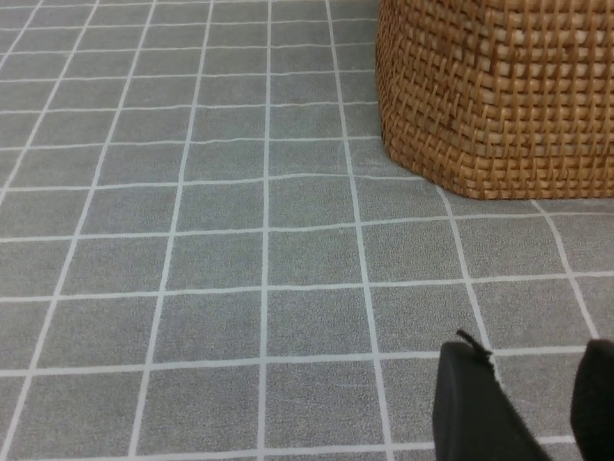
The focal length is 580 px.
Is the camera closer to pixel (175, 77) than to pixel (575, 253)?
no

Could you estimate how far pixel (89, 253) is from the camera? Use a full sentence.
The scene depth at pixel (89, 253) is 0.298 metres.

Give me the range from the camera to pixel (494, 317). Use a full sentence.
The distance between the camera and pixel (494, 317) comes out to 0.267 metres.

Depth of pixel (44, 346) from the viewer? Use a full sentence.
The distance between the camera and pixel (44, 346) comes out to 0.258 metres.

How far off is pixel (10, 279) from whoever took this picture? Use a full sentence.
As far as I can tell, pixel (10, 279) is 0.286 metres from the camera.

